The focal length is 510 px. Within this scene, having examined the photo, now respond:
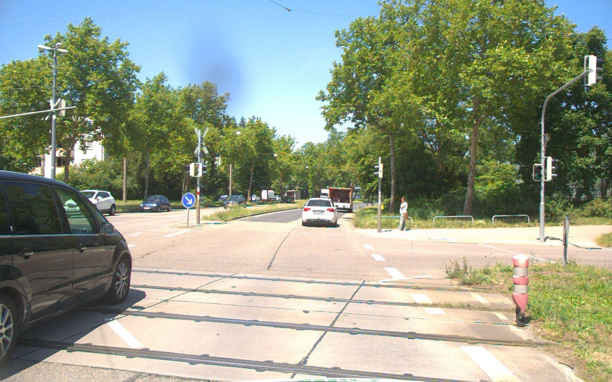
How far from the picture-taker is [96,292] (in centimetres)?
643

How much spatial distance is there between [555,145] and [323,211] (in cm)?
2021

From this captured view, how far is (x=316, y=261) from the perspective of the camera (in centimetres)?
1207

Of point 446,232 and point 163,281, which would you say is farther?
point 446,232

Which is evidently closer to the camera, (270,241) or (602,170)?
(270,241)

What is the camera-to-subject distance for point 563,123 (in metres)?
29.5

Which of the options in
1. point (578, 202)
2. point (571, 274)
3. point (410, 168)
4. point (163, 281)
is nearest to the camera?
point (163, 281)

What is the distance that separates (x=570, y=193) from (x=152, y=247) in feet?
87.2

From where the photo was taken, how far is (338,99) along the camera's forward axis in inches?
1378

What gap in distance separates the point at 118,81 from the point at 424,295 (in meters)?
38.8

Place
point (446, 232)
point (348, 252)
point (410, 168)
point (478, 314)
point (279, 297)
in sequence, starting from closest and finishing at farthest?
point (478, 314)
point (279, 297)
point (348, 252)
point (446, 232)
point (410, 168)

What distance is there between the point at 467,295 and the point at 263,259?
540cm

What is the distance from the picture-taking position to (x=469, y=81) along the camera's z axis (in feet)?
81.8

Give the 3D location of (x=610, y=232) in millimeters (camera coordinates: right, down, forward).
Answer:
(11997, 1725, 20636)

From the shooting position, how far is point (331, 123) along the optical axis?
35187 millimetres

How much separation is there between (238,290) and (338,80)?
29.2 meters

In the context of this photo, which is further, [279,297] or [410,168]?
[410,168]

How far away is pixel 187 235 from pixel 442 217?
16.4 m

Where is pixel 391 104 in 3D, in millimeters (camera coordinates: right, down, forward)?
(4225, -4197, 27027)

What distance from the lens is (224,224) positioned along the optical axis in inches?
974

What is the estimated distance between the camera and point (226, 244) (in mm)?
15413

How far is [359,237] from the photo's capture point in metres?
20.1

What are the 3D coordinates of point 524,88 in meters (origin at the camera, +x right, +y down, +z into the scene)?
(10.82, -4.80, 26.14)
